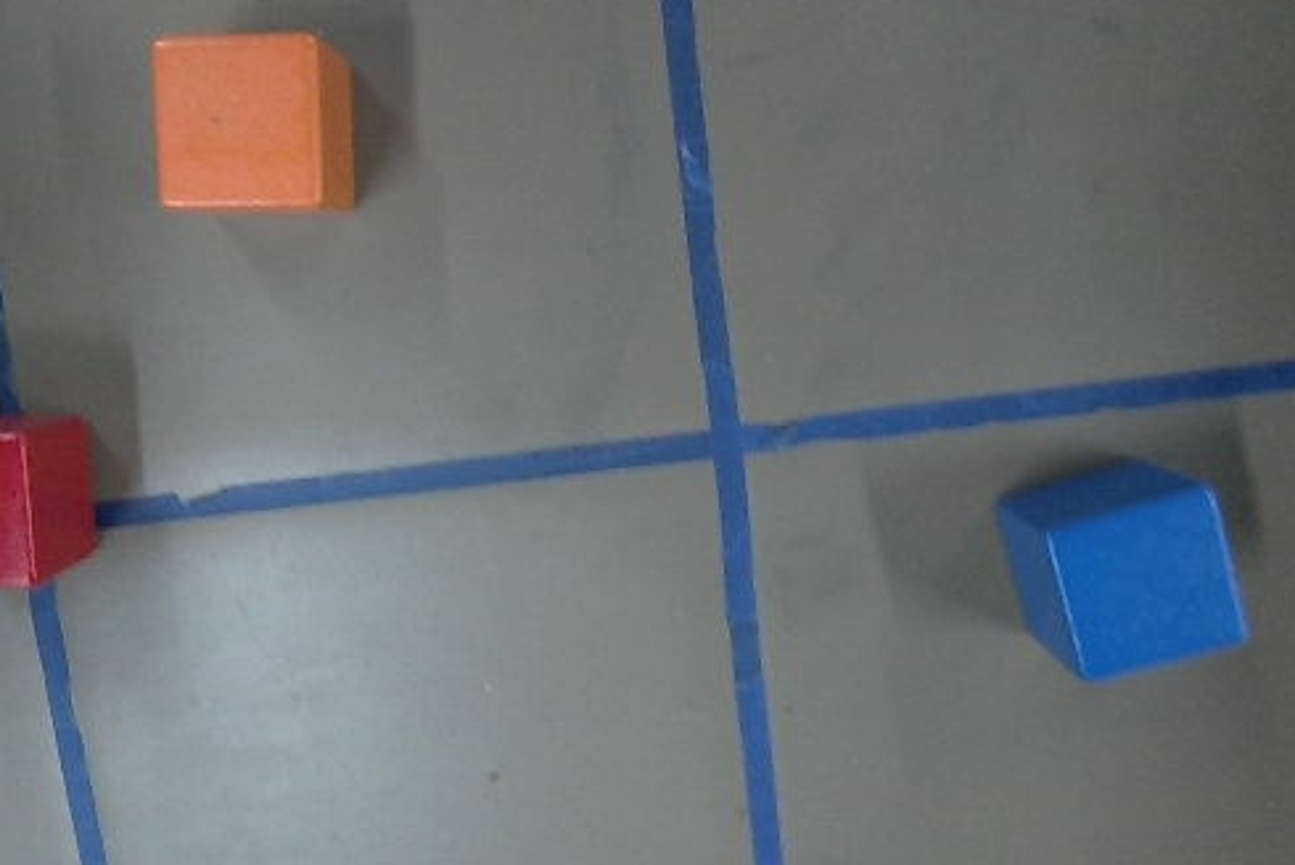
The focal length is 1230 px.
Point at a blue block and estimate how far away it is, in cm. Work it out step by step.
Location: (1121, 567)
Opposite edges: (1020, 595), (1227, 541)
Size in pixels = sqrt((1227 - 1020)^2 + (595 - 541)^2) = 214 px
Physical size: about 6.2 cm
Depth = focal length * physical size / size in pixels = 1230 * 6.2 / 214 = 35.6 cm
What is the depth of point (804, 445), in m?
0.41
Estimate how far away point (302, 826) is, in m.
0.45
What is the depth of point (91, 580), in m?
0.44
